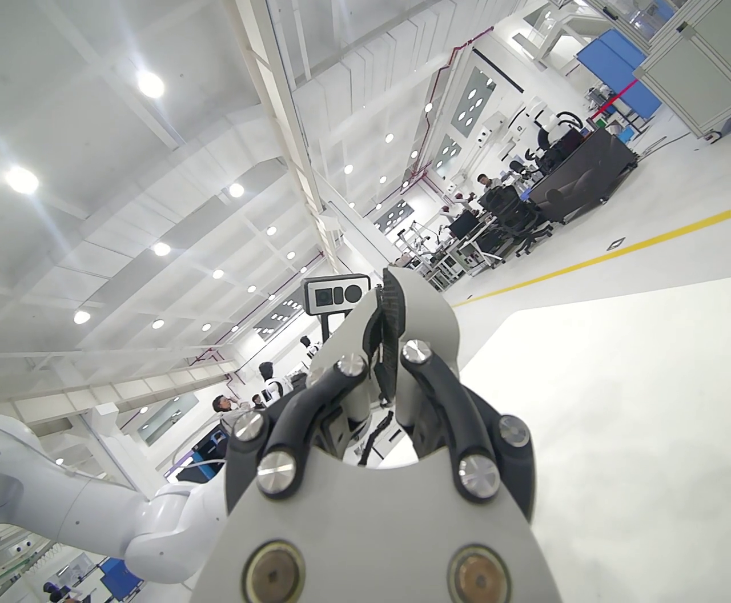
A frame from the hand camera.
Q: i need the depth for point (207, 497)
Measure in millimetres. Just the number.
A: 354
Q: i need the depth for point (341, 267)
Measure in millimetres. Just the number.
A: 6771
Q: i need the depth for point (111, 529)
Measure in millimetres. Just the number.
A: 304
